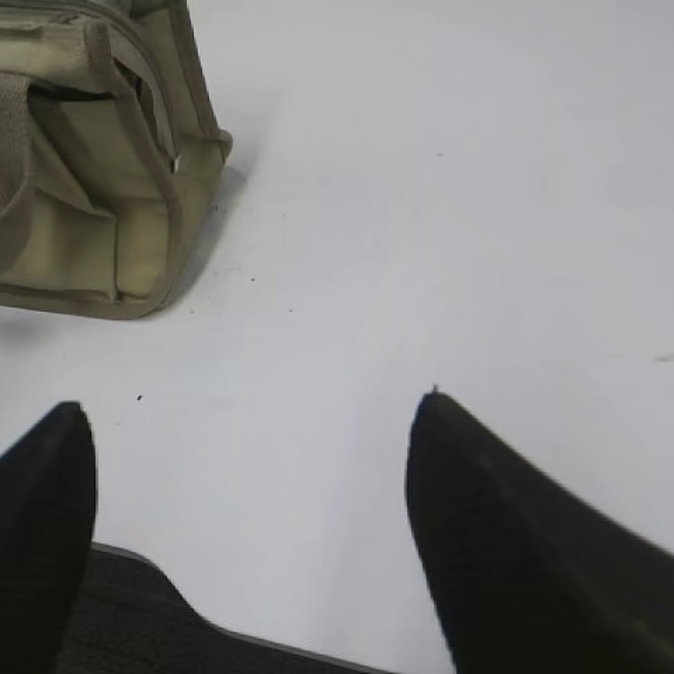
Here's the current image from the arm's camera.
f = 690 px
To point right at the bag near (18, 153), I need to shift eleven centimetres to the left and one centimetre up.
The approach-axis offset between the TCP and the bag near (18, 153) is twenty-three centimetres.
